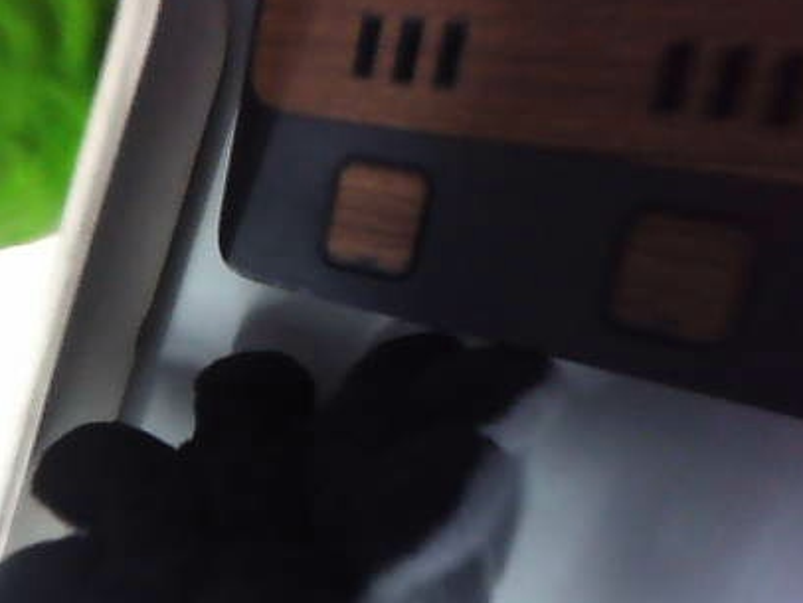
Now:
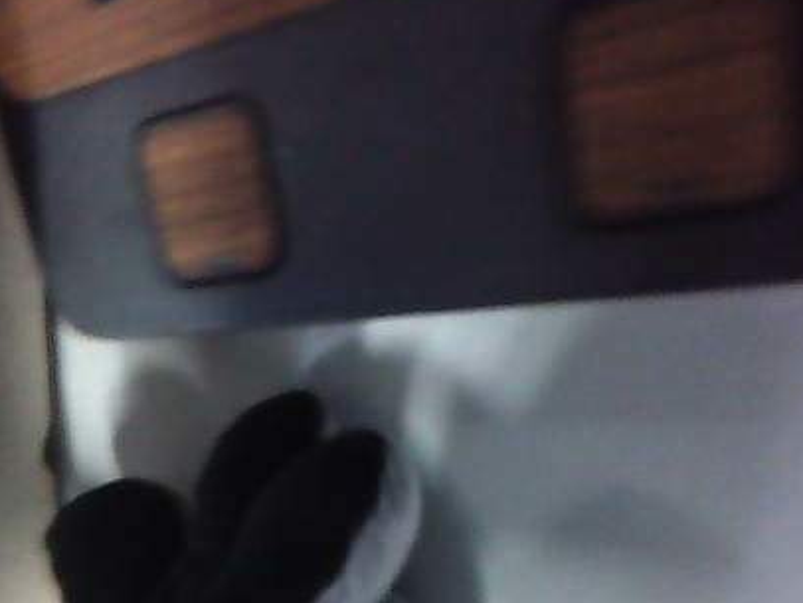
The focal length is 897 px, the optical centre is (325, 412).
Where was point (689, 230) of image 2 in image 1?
[660, 346]
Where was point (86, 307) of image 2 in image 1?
[244, 253]
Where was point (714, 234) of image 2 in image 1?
[672, 353]
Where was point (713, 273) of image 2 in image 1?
[663, 373]
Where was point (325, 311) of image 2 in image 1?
[423, 316]
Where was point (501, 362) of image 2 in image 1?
hidden
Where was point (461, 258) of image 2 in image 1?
[526, 315]
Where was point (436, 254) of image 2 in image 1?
[511, 307]
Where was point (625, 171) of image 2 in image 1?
[639, 302]
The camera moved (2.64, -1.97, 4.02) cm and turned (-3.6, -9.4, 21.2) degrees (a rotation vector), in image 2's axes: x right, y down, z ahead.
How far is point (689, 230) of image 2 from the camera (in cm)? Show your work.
Same point in image 1: (660, 346)
Lens distortion: small
Corrected for the turn = (660, 346) rotated by (3.6, 9.4, -21.2) degrees = (779, 127)
Disparity in y = 127 − 230 = -103 px
Pixels from centre = 127 − 412 = -285 px
Depth = (focal length × move down − pixels from centre × move ahead) / disparity = (897 × (-1.97) − (-285) × 4.02) / (-103) = (-1767.09 − (-1145.7)) / (-103) = -621.39 / (-103) = 6.0 cm
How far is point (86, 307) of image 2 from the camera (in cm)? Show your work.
Same point in image 1: (244, 253)
Lens distortion: small
Corrected for the turn = (244, 253) rotated by (3.6, 9.4, -21.2) degrees = (325, 210)
Disparity in x = 325 − 86 = 239 px
Pixels from centre = 325 − 325 = 0 px
Depth = (focal length × move right − pixels from centre × move ahead) / disparity = (897 × 2.64 − 0 × 4.02) / 239 = (2368.08 − 0) / 239 = 2368.08 / 239 = 9.9 cm
